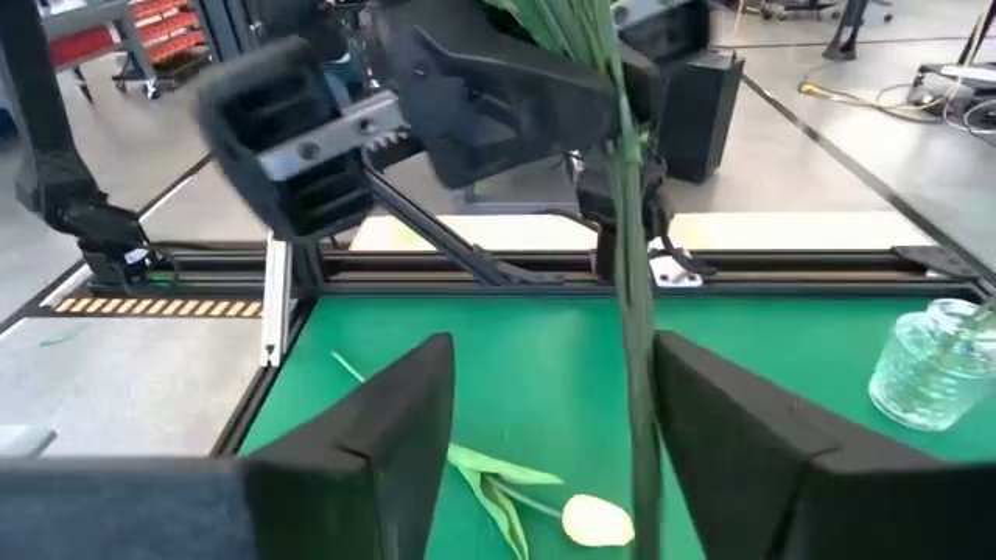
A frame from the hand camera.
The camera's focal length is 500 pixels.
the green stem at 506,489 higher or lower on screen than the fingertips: lower
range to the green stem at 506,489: 0.391 metres
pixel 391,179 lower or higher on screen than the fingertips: higher
